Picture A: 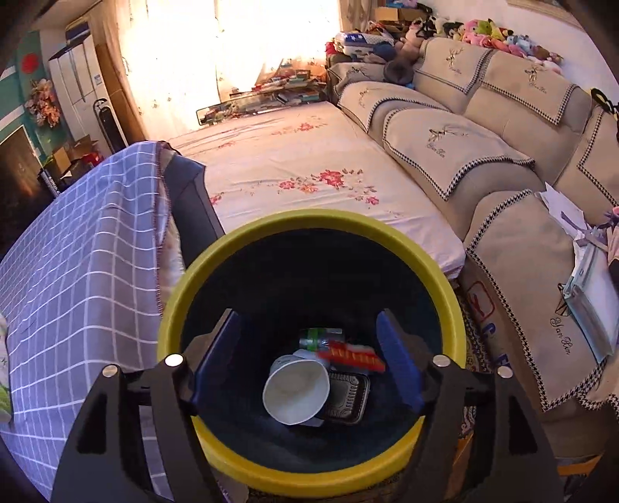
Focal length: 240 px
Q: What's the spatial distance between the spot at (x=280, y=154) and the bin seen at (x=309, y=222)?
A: 1.171 m
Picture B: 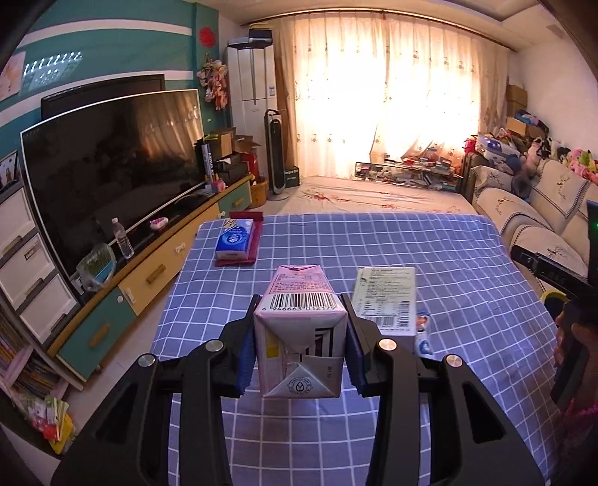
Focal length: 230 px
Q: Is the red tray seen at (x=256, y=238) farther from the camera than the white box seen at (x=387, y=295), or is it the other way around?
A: The red tray
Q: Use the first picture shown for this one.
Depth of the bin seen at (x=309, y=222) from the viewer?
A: 0.216 m
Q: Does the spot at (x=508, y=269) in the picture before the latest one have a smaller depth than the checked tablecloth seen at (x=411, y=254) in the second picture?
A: No
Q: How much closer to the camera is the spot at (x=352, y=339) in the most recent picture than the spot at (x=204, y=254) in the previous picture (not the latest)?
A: 0.114 m
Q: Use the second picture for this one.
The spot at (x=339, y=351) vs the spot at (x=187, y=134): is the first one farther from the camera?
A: No
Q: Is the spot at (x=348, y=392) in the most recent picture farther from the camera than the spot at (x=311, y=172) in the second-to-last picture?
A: No
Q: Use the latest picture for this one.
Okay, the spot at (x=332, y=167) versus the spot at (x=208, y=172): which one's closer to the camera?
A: The spot at (x=208, y=172)
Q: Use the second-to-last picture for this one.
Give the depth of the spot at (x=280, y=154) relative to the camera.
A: 1.251 m
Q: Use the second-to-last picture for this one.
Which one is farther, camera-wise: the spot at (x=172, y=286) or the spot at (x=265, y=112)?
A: The spot at (x=265, y=112)
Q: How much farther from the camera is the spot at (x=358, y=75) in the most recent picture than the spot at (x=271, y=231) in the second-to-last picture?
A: 1.766 m
